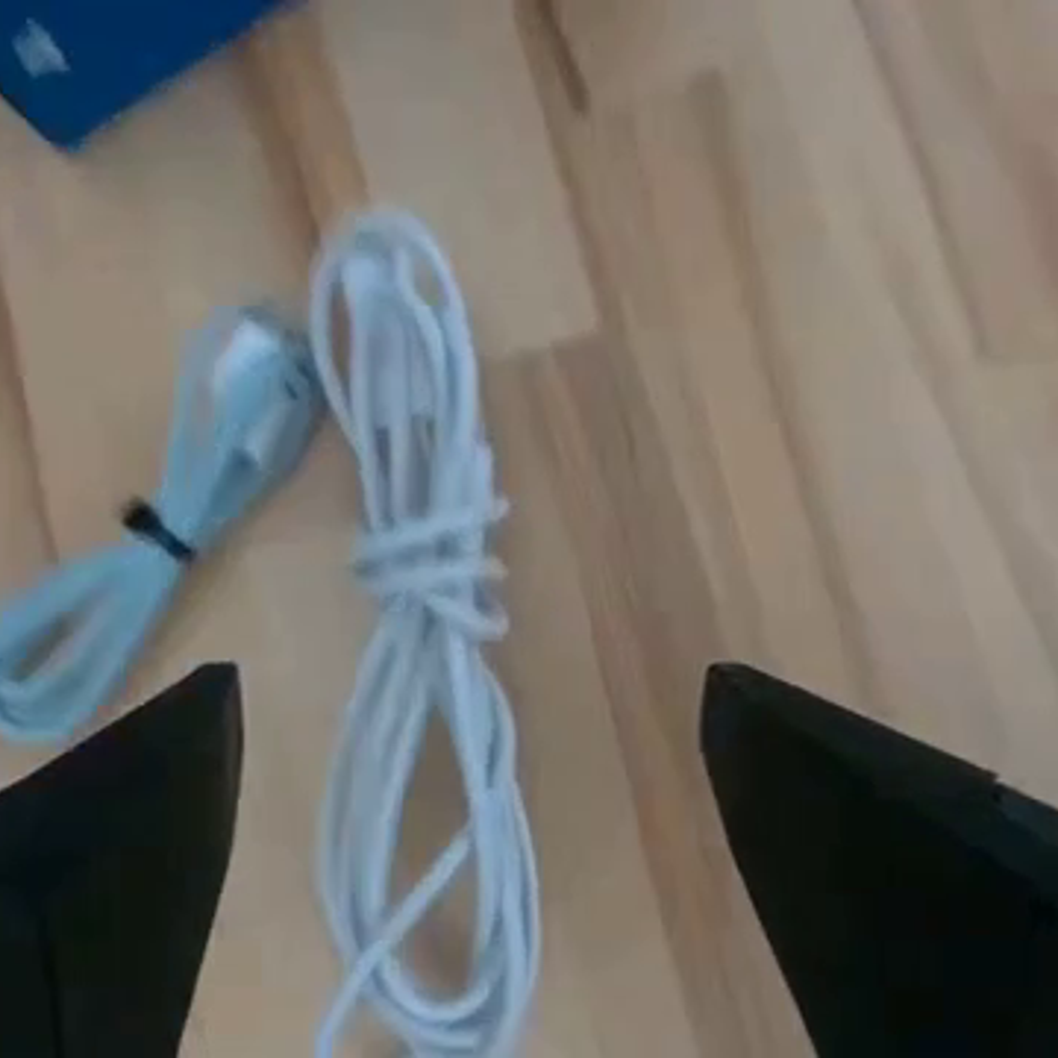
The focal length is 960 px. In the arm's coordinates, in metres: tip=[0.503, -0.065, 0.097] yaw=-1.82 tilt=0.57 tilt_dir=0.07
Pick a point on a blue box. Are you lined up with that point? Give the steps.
Blue box: pixel (72, 57)
Where the gripper would land: (528, 703)
Error right in the image ≈ -0.094 m
Error up in the image ≈ 0.137 m
Image right, in the arm's axes = (cos(yaw), sin(yaw)) = (cos(-1.82), sin(-1.82)) = (-0.247, -0.969)
Image up, in the arm's axes = (-sin(yaw), cos(yaw)) = (0.969, -0.247)
Move = error right × image right + error up × image up = -0.094 × (-0.247, -0.969) + 0.137 × (0.969, -0.247) = (0.156, 0.057) m
New position = tip + move = (0.503, -0.065) + (0.156, 0.057) = (0.659, -0.008) m
Length of the move = √(0.156² + 0.057²) = 0.166 m
Lined up (within 0.02 m)? 0.166 ≥ 0.02, so no
